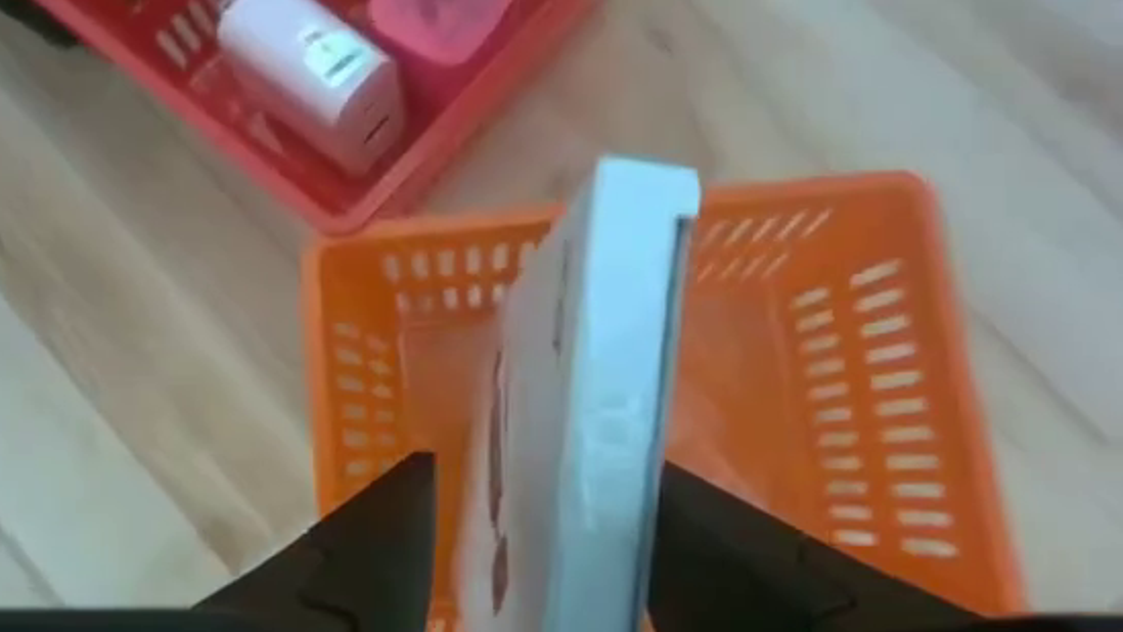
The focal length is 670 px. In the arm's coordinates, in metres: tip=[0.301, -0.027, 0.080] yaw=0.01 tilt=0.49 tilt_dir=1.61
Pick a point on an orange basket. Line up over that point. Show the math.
Orange basket: pixel (837, 379)
Going straight down, the gripper lands at: (535, 476)
Offset right in the image ≈ 0.093 m
Offset up in the image ≈ 0.025 m
Image right, in the arm's axes = (cos(yaw), sin(yaw)) = (cos(0.01), sin(0.01)) = (1.000, 0.010)
Image up, in the arm's axes = (-sin(yaw), cos(yaw)) = (-0.010, 1.000)
Move = offset right × image right + offset up × image up = 0.093 × (1.000, 0.010) + 0.025 × (-0.010, 1.000) = (0.093, 0.026) m
New position = tip + move = (0.301, -0.027) + (0.093, 0.026) = (0.394, -0.001) m
Length of the move = √(0.093² + 0.026²) = 0.097 m
Lined up already (within 0.02 m)? 0.097 ≥ 0.02, so no
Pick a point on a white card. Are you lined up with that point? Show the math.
White card: pixel (581, 401)
Going straight down, the gripper lands at: (535, 476)
Offset right in the image ≈ 0.003 m
Offset up in the image ≈ 0.010 m
Image right, in the arm's axes = (cos(yaw), sin(yaw)) = (cos(0.01), sin(0.01)) = (1.000, 0.010)
Image up, in the arm's axes = (-sin(yaw), cos(yaw)) = (-0.010, 1.000)
Move = offset right × image right + offset up × image up = 0.003 × (1.000, 0.010) + 0.010 × (-0.010, 1.000) = (0.003, 0.010) m
New position = tip + move = (0.301, -0.027) + (0.003, 0.010) = (0.304, -0.017) m
Length of the move = √(0.003² + 0.010²) = 0.010 m
Lined up (within 0.02 m)? 0.010 < 0.02, so yes
